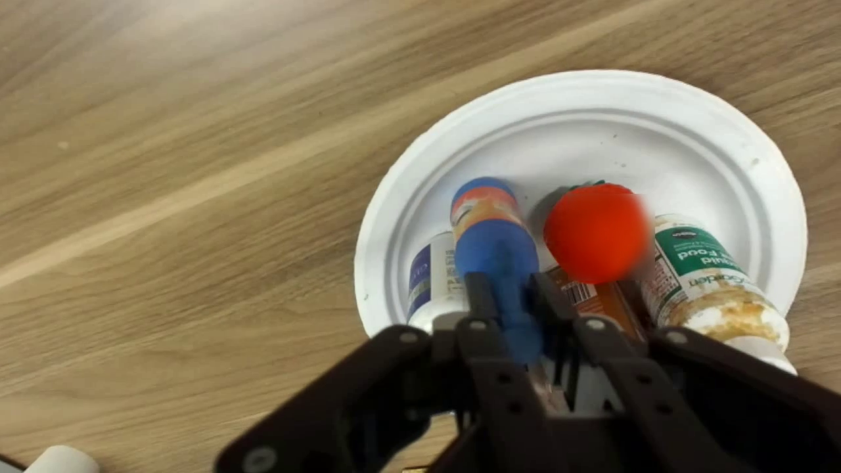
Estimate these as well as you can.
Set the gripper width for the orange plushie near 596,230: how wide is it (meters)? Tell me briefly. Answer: The estimated width of the orange plushie near 596,230 is 0.044 m.
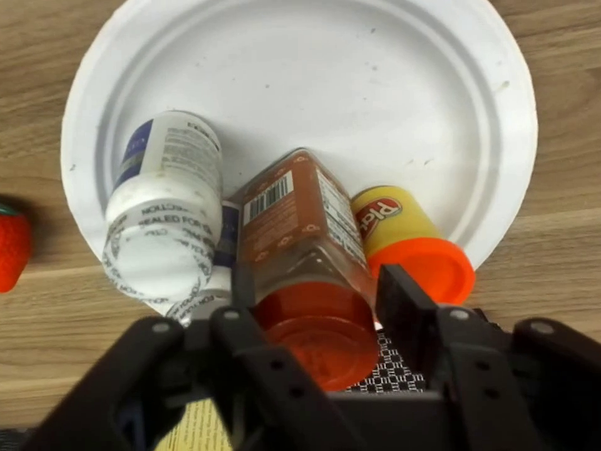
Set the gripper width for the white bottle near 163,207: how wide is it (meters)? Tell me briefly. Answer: The estimated width of the white bottle near 163,207 is 0.043 m.
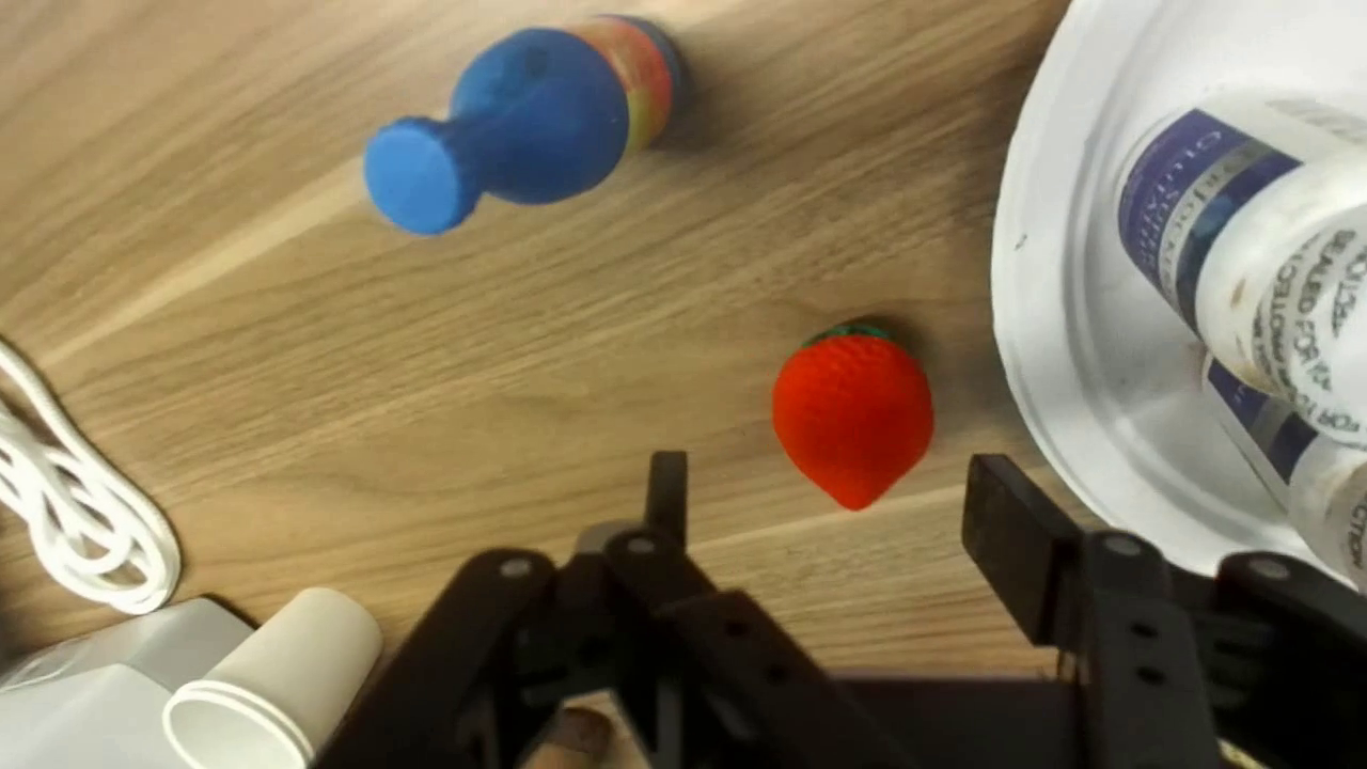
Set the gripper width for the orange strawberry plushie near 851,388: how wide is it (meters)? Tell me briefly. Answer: The estimated width of the orange strawberry plushie near 851,388 is 0.040 m.
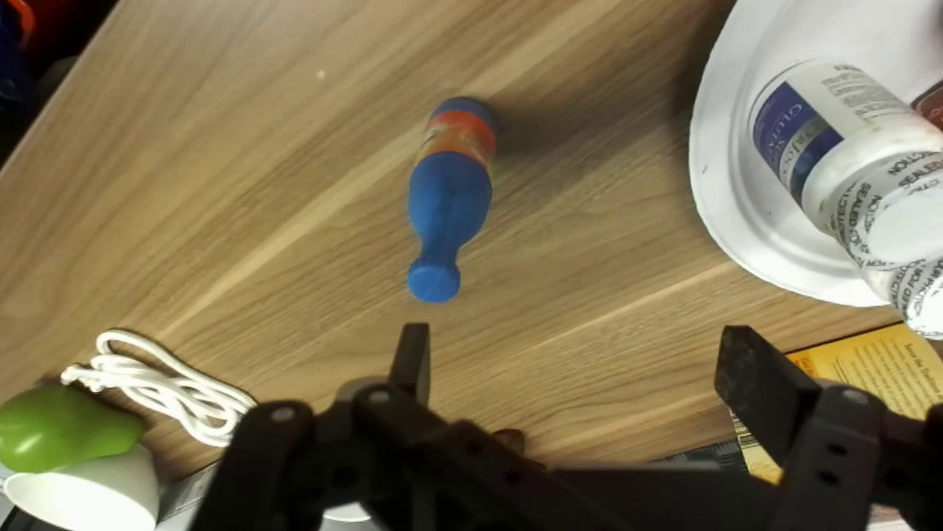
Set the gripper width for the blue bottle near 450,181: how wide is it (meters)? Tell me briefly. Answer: The estimated width of the blue bottle near 450,181 is 0.030 m.
